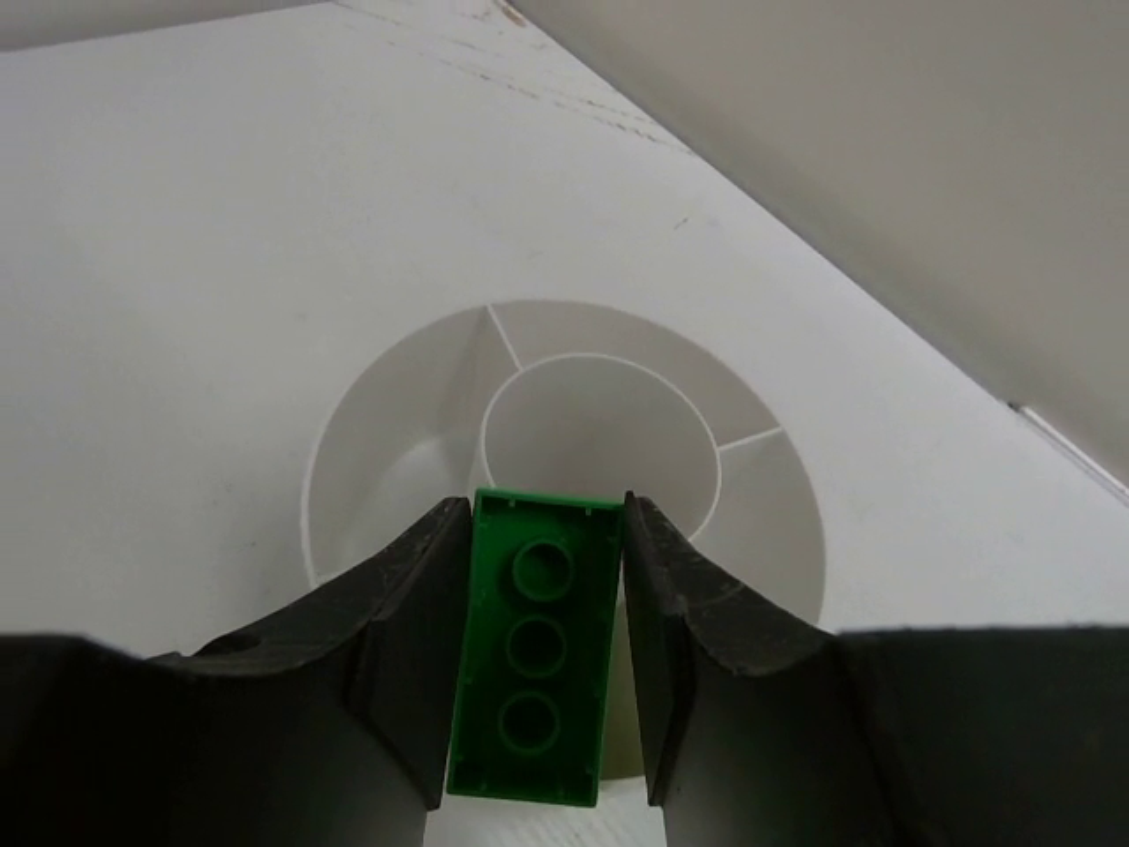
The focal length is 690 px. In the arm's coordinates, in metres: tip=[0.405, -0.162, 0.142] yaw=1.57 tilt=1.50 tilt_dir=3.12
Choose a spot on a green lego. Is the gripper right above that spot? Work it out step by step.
Green lego: pixel (526, 740)
Where the gripper would land: (542, 508)
Gap right in the image ≈ 0.000 m
Gap up in the image ≈ -0.045 m
Image right, in the arm's axes = (cos(yaw), sin(yaw)) = (cos(1.57), sin(1.57)) = (0.001, 1.000)
Image up, in the arm's axes = (-sin(yaw), cos(yaw)) = (-1.000, 0.001)
Move = gap right × image right + gap up × image up = 0.000 × (0.001, 1.000) + (-0.045) × (-1.000, 0.001) = (0.045, 0.000) m
New position = tip + move = (0.405, -0.162) + (0.045, 0.000) = (0.450, -0.162) m
Length of the move = √(0.045² + 0.000²) = 0.045 m
Lined up (within 0.02 m)? 0.045 ≥ 0.02, so no
